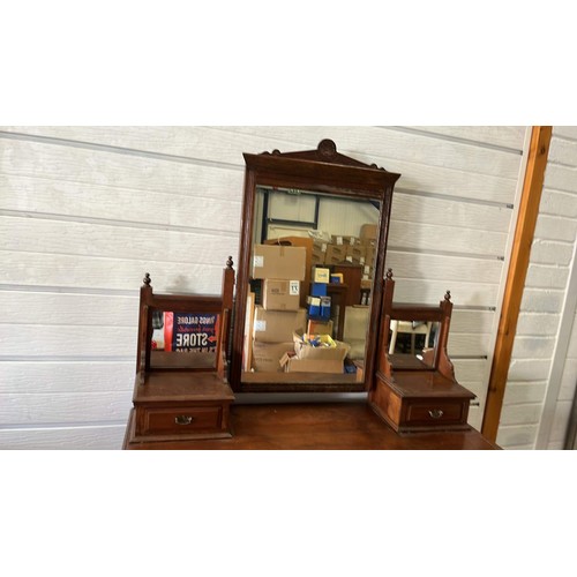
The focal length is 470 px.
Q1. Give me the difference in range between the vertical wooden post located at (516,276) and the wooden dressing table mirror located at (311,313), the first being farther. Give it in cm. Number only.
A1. 21

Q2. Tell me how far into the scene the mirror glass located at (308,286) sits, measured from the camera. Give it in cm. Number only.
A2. 137

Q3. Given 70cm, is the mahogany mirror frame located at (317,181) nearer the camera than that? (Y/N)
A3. N

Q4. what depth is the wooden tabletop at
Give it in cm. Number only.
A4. 128

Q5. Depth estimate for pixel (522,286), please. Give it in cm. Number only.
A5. 161

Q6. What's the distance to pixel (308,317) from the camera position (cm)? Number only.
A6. 138

